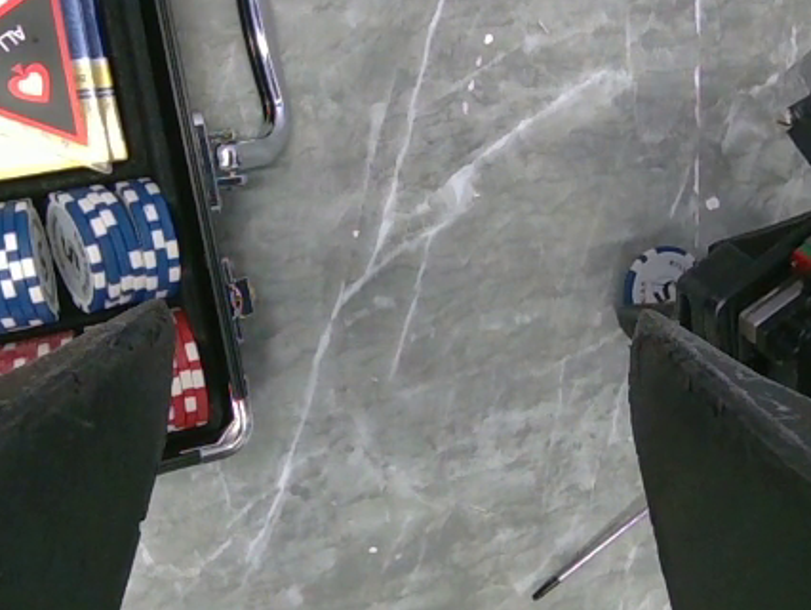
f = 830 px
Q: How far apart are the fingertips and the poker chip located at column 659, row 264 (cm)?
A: about 24 centimetres
